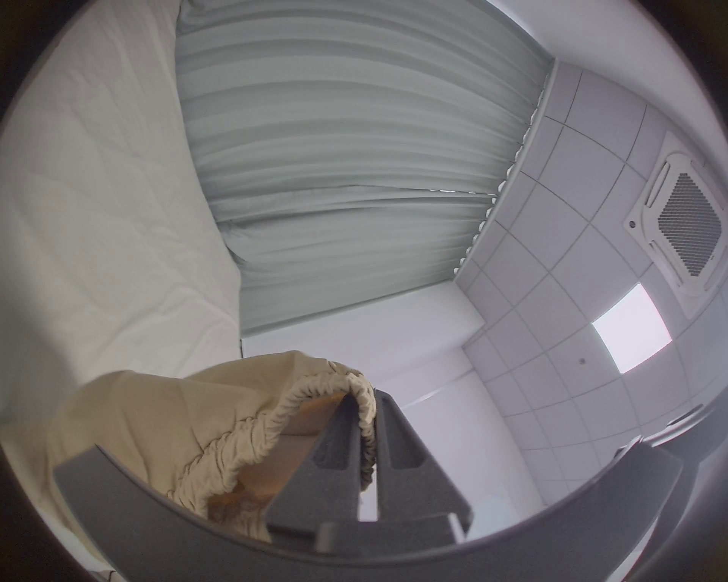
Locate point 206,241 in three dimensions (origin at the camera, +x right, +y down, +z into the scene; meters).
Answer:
(-0.832, -0.266, 0.851)

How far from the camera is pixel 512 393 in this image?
6.551 feet

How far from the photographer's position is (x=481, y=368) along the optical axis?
249.9 centimetres

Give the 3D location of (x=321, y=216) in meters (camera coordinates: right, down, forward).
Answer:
(-0.297, -0.523, 1.300)

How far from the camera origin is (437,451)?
6.364ft

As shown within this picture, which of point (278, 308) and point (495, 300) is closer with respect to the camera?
point (278, 308)

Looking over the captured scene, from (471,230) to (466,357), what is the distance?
1843 mm

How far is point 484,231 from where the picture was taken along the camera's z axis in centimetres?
203.7

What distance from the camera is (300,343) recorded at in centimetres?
195.5

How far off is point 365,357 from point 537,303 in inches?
74.73

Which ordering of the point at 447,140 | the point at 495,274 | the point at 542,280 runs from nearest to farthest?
the point at 447,140 < the point at 542,280 < the point at 495,274

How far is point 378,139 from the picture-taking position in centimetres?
101.5

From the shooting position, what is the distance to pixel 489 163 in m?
1.375

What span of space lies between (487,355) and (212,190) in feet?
10.951

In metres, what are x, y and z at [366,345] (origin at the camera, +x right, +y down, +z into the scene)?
(0.022, 0.584, 2.081)

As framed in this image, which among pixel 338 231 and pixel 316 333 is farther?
pixel 316 333

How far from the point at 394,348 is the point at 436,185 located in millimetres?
1668

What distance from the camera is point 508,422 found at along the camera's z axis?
6.762ft

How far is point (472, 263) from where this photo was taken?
7.728 feet

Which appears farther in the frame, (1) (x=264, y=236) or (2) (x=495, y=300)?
(2) (x=495, y=300)

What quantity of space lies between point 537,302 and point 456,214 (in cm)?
123.6

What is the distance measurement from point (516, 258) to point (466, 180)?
99.0 centimetres

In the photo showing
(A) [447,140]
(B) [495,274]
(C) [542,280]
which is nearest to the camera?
(A) [447,140]
